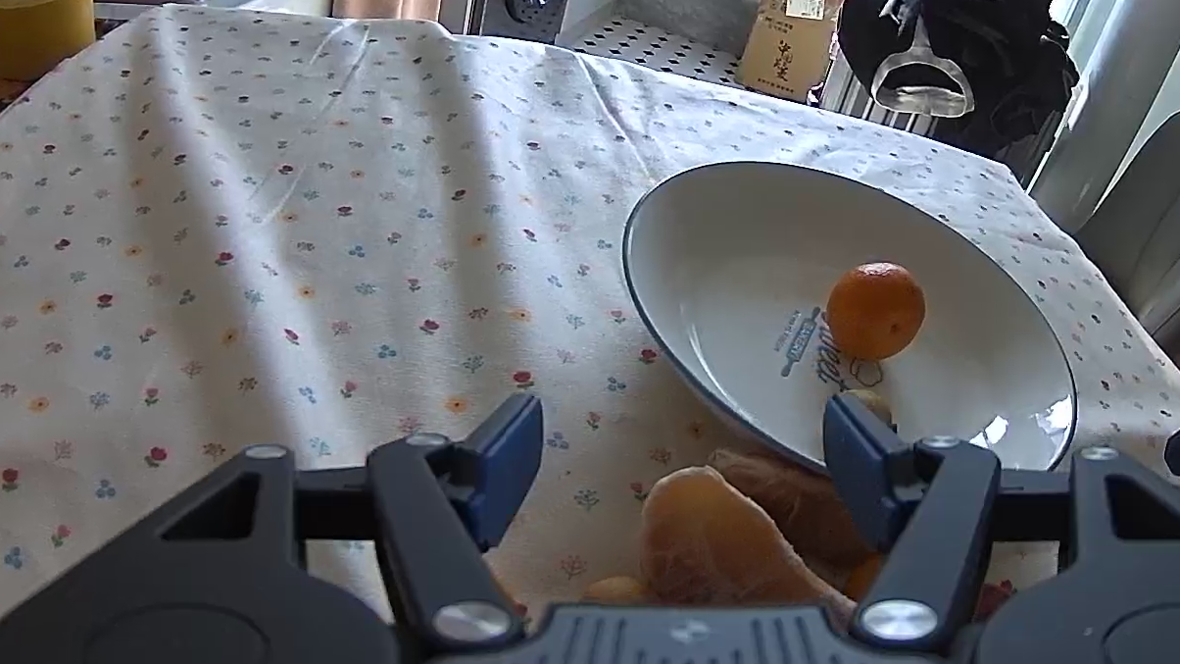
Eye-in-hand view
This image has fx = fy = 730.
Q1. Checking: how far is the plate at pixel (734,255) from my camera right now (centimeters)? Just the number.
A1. 33.9

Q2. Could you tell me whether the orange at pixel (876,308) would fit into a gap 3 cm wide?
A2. no

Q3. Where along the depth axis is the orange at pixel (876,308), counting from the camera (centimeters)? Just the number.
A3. 30.2

